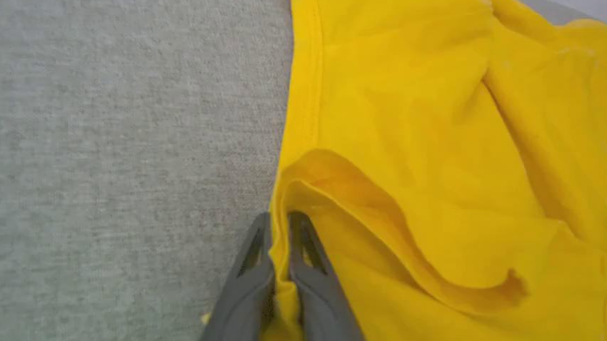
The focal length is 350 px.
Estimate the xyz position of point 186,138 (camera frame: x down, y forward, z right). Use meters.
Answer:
(-0.010, 0.108, -0.036)

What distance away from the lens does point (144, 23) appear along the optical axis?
0.419 ft

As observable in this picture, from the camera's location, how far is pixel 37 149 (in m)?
0.09

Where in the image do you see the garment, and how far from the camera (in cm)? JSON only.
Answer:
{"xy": [481, 137], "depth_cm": 15.7}

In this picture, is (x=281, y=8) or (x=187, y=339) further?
(x=281, y=8)

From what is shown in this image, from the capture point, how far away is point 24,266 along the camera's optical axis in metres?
0.08

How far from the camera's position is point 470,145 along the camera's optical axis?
0.15 meters

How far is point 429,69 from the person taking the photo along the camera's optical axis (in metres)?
0.15

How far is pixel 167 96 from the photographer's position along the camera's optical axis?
0.11 meters

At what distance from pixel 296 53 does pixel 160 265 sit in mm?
97

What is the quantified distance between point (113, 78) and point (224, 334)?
0.295ft

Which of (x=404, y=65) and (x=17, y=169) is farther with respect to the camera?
(x=404, y=65)

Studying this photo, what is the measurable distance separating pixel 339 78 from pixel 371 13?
37 millimetres

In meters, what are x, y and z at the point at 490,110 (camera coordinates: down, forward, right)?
(-0.028, 0.168, 0.088)

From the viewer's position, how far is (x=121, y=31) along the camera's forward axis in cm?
12.2

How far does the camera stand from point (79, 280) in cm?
8.0

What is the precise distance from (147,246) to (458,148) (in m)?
0.12
